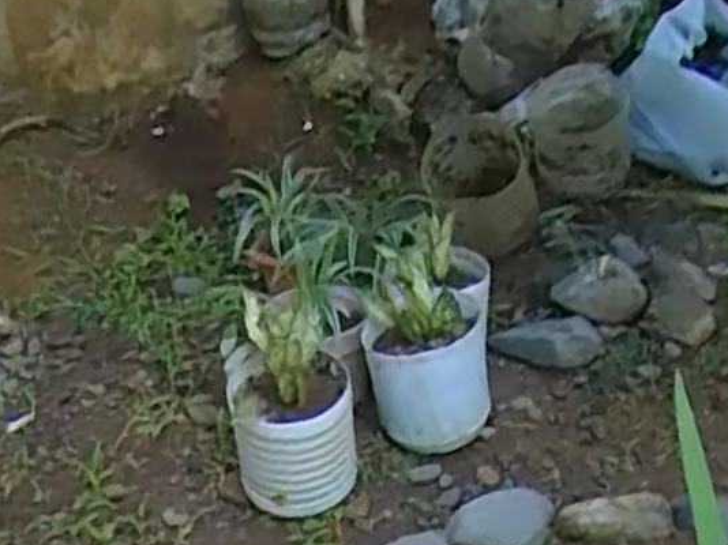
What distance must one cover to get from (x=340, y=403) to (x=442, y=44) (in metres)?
1.136

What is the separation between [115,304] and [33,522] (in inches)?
18.21

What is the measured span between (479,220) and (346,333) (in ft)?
1.013

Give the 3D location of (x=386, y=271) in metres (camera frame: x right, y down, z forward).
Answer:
(0.032, -0.001, 1.349)

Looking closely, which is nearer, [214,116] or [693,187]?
[693,187]

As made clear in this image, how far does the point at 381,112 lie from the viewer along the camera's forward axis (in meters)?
1.903

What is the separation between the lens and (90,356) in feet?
4.910

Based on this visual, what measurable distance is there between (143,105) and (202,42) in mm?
184

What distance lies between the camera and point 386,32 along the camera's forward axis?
2.232 m

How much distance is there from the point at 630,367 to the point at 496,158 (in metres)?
0.439

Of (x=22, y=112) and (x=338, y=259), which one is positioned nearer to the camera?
(x=338, y=259)

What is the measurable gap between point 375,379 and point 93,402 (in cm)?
46.0

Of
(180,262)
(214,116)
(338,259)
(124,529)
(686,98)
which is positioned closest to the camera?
(124,529)

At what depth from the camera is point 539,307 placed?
4.892 ft

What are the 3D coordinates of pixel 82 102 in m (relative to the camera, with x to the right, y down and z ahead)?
(-0.536, -0.324, 1.828)

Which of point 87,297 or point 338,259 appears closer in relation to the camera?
point 338,259

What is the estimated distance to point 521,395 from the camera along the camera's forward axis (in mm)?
1332

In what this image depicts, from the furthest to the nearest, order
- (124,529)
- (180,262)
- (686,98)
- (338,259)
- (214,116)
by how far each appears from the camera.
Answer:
1. (214,116)
2. (180,262)
3. (686,98)
4. (338,259)
5. (124,529)

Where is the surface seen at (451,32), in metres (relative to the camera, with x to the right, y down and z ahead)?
(0.188, -0.514, 2.010)

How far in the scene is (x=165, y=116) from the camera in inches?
73.20

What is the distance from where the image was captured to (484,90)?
1855 mm

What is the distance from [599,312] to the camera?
55.67 inches

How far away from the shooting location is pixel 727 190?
1602 mm
